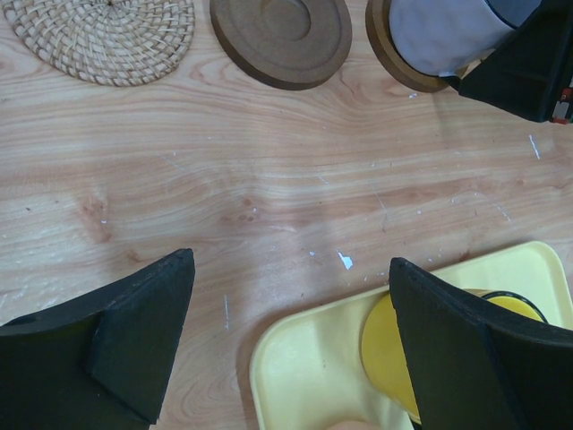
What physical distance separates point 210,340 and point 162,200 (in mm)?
92

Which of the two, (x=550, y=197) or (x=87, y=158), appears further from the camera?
(x=550, y=197)

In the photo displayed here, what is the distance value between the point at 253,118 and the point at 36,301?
17.1cm

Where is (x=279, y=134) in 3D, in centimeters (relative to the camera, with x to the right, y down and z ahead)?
(-0.9, -6.0, 25.3)

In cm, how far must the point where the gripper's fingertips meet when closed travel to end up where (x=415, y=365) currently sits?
6.2

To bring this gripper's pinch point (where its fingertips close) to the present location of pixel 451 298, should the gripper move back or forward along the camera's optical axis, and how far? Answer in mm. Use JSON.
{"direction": "back", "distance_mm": 54}

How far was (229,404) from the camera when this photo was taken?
21.5cm

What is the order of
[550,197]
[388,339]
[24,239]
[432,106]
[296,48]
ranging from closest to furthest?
[24,239], [388,339], [296,48], [432,106], [550,197]

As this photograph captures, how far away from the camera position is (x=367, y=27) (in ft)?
0.960

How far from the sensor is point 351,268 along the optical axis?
260 millimetres

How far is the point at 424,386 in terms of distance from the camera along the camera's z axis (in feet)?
0.348

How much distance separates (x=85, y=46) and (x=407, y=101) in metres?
0.243

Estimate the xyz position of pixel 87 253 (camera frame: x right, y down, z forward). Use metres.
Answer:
(-0.117, 0.020, 0.198)

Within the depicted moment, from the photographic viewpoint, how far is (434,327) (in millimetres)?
100

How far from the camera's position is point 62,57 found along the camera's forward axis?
0.669 ft

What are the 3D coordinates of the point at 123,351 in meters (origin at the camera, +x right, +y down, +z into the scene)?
(-0.043, 0.034, 0.088)

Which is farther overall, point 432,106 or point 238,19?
point 432,106

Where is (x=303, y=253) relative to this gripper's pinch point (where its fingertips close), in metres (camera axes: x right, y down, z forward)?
(0.009, 0.006, 0.098)

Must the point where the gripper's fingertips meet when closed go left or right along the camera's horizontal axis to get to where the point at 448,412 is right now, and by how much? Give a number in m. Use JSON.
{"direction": "right", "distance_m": 0.042}

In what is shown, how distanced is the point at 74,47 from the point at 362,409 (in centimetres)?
29.9

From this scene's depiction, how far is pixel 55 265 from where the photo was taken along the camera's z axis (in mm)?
192

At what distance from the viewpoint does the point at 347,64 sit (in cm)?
28.3

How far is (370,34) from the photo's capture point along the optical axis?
0.292 m

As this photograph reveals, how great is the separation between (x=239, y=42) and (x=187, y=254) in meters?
0.167

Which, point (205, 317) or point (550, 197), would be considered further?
point (550, 197)

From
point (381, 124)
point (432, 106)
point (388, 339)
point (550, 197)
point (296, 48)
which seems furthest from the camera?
point (550, 197)

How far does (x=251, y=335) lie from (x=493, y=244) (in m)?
0.235
